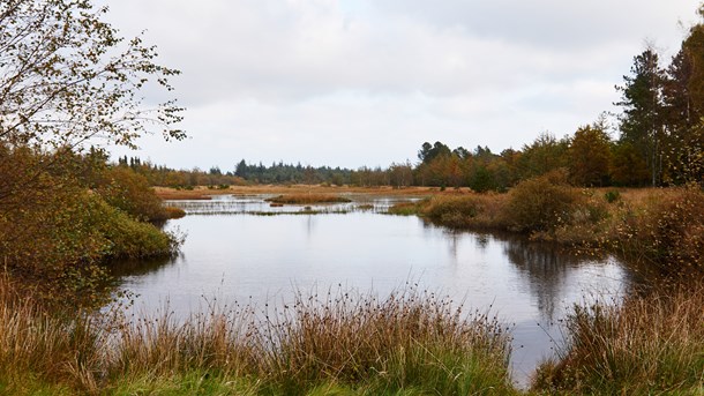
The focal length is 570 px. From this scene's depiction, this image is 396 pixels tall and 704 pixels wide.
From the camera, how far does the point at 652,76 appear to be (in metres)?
51.2

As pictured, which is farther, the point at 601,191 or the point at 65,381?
the point at 601,191

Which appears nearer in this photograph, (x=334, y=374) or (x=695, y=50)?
(x=334, y=374)

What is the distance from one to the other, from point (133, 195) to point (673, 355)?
1792 inches

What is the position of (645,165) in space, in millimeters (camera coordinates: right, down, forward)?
(29055, -3197, 55906)

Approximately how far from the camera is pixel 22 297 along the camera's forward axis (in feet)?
33.3

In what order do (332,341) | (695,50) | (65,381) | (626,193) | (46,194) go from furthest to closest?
(626,193) → (695,50) → (46,194) → (332,341) → (65,381)

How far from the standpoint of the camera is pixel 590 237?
3156 cm

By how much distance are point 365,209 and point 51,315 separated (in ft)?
191

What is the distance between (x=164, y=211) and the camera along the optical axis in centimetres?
5269

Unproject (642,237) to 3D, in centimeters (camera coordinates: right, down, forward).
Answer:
(983, 133, 1914)

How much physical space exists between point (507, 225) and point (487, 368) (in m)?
37.4

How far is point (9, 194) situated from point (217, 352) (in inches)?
187

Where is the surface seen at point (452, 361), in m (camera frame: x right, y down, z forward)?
(1.34, 2.17, 7.50)

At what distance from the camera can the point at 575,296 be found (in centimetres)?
1862

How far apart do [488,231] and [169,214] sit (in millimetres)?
30438

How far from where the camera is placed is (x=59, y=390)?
6.27 m

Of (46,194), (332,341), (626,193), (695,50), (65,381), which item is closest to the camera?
(65,381)

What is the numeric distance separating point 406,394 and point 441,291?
11563 millimetres

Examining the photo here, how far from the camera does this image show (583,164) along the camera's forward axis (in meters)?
59.8

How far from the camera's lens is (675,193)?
17.2 meters

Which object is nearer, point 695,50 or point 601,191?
point 695,50

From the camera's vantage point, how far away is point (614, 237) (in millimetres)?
24344
